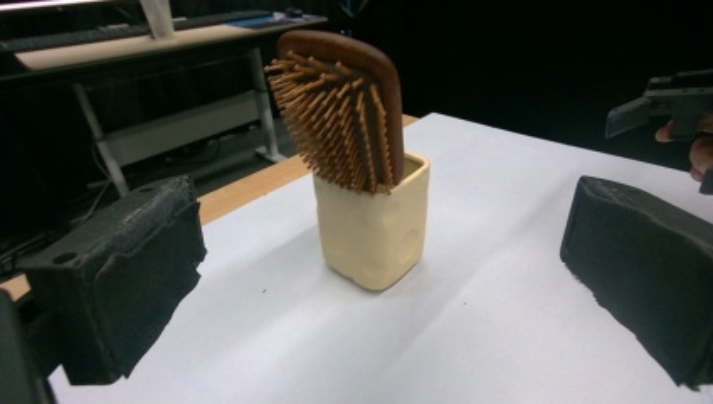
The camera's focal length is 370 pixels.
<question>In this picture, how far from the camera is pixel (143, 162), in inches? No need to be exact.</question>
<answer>74 in.</answer>
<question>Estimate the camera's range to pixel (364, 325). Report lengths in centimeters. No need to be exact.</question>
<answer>31 cm.</answer>
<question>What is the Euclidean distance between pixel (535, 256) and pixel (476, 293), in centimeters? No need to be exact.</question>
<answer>9 cm.</answer>
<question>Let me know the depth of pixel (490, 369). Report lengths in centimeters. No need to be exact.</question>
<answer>27 cm.</answer>
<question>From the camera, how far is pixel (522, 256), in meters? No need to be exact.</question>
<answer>0.37 m.</answer>
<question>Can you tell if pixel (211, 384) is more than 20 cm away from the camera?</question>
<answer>Yes.</answer>
